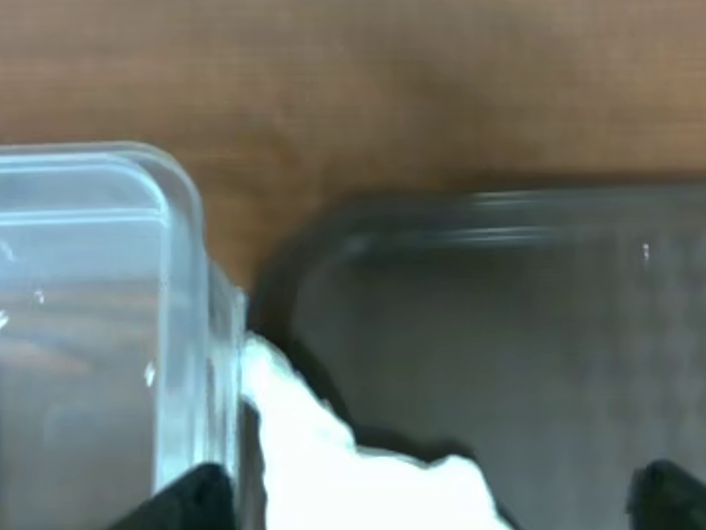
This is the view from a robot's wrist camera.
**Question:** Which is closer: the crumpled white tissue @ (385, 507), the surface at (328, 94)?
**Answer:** Going with the crumpled white tissue @ (385, 507).

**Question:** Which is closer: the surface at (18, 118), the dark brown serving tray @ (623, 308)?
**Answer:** Going with the dark brown serving tray @ (623, 308).

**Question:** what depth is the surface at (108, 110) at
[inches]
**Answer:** It's about 11.8 in away.

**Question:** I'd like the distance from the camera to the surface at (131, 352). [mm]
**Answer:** It's roughly 265 mm from the lens.

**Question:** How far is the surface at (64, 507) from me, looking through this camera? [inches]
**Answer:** 9.9 in, roughly.

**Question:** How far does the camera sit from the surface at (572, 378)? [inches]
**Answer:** I'd say 9.6 in.

